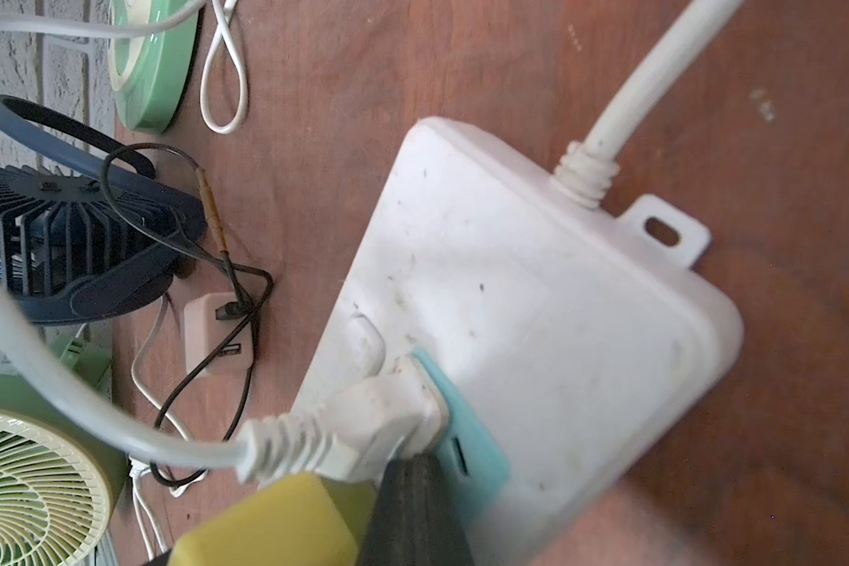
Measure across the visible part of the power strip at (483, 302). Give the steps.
True size ≈ 7.4 cm
Opposite edges: (378, 203), (643, 453)
Size in the image = √((643 − 378)² + (453 − 203)²) = 364 px
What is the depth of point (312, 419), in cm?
8.5
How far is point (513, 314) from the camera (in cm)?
8.0
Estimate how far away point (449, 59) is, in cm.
12.9
